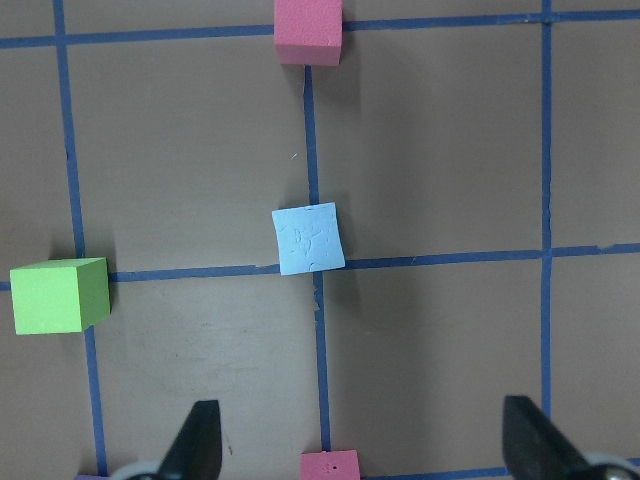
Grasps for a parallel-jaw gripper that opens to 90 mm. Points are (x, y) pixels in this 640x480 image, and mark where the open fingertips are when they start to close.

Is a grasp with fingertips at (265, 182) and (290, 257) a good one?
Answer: No

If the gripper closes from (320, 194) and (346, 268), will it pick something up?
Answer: Yes

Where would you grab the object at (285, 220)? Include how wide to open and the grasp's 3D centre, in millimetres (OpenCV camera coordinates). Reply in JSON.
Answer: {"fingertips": [[269, 242], [348, 231]], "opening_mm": 78, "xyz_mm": [-13, -5, 450]}

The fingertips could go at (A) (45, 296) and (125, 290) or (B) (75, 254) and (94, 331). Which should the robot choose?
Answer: B

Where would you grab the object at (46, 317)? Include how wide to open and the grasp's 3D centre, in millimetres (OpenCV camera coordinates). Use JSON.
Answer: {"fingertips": [[55, 336], [71, 250]], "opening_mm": 86, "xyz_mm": [-249, 50, 445]}

